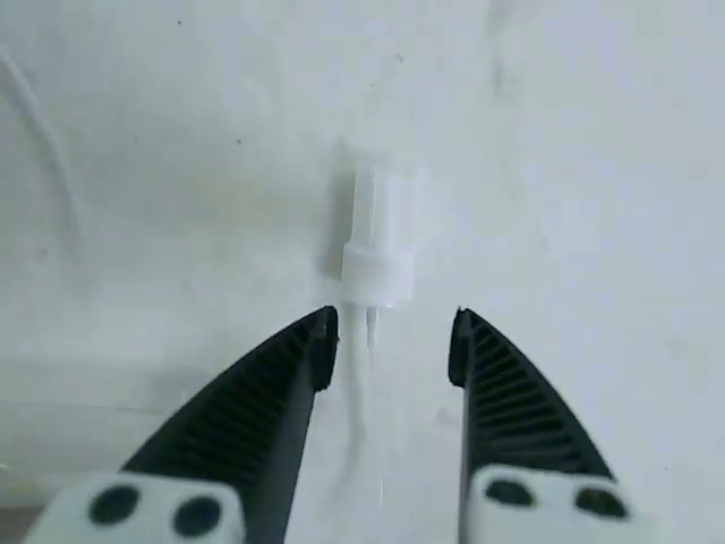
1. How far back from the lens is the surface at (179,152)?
Around 16.0 cm
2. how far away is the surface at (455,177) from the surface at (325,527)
Around 14.4 cm
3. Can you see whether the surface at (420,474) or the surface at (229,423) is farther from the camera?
The surface at (420,474)
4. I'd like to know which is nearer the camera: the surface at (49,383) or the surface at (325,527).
The surface at (49,383)
